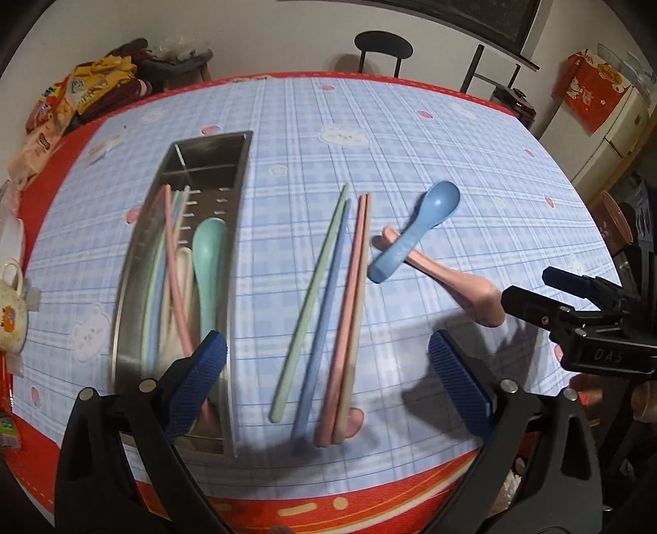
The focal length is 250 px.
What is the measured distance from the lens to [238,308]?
18.6 centimetres

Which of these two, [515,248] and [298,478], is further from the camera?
[515,248]

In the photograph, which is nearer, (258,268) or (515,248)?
(258,268)

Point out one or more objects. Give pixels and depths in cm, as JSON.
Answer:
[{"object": "blue spoon", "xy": [414, 230], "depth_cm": 21.2}, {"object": "green spoon", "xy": [209, 263], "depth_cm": 18.8}, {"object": "long steel tray", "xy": [213, 172], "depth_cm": 25.1}, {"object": "pink spoon", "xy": [447, 279], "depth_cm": 20.6}]

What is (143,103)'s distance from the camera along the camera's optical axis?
35.1 centimetres

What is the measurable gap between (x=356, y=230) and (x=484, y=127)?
0.417 m

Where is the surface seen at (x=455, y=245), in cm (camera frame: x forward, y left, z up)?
(23.5, -12.9, 1.8)

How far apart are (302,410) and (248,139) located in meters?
0.246

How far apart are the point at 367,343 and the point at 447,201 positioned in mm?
170

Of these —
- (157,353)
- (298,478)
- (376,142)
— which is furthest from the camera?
(376,142)

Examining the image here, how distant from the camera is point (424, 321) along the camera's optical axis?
195 mm

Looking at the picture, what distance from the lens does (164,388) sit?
63 mm

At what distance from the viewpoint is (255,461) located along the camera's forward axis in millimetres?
133

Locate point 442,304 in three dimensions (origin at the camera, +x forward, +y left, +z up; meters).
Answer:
(0.203, -0.098, -0.035)

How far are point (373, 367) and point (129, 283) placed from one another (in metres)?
0.196

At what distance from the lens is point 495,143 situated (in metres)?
0.363

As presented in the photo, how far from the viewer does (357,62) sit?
0.952 m

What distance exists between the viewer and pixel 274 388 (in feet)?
0.528
